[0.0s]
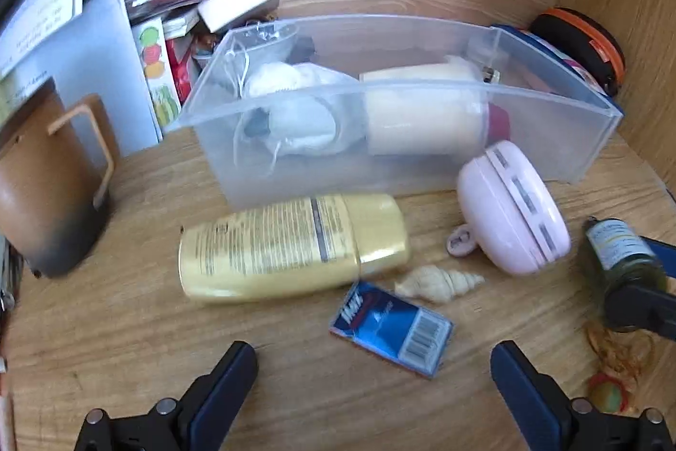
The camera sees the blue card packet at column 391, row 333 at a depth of 12 centimeters.
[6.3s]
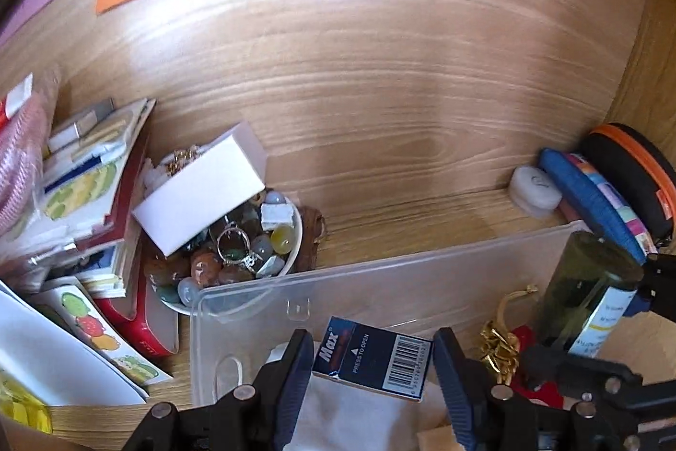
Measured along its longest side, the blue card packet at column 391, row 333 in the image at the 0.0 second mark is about 5 centimeters.
